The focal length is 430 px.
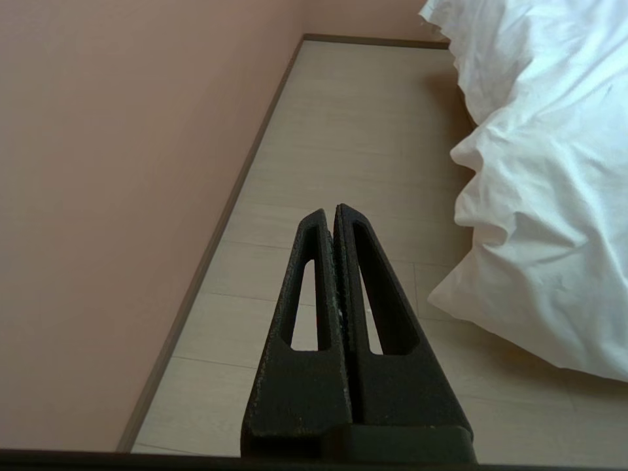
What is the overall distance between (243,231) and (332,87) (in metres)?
1.197

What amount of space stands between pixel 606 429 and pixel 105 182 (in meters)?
1.014

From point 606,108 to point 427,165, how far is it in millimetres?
974

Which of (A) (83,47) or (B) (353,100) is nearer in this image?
(A) (83,47)

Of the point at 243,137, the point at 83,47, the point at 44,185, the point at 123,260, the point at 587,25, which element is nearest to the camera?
the point at 44,185

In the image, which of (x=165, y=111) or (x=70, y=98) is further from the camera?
(x=165, y=111)

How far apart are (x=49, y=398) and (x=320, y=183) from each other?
1098mm

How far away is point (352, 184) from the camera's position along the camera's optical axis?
4.868ft

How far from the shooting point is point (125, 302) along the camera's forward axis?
27.89 inches

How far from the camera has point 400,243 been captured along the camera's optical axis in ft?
4.095

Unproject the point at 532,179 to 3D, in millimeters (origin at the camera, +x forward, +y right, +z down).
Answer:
(607, 302, -77)

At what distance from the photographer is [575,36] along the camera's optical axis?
79.7cm

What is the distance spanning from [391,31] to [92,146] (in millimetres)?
2500

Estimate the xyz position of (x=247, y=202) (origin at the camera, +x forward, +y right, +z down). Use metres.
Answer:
(1.383, -0.216, -0.107)

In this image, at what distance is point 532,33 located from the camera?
32.85 inches

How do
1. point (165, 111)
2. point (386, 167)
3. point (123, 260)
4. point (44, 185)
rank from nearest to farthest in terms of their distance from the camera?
point (44, 185)
point (123, 260)
point (165, 111)
point (386, 167)

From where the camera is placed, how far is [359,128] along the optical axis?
5.961 ft

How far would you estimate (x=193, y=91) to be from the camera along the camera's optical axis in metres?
0.922

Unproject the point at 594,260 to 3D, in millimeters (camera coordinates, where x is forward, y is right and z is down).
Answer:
(621, 397, 36)

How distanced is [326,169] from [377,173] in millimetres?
180

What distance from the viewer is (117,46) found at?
602 millimetres

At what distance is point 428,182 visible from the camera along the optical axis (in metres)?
1.499

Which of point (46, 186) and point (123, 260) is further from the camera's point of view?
point (123, 260)
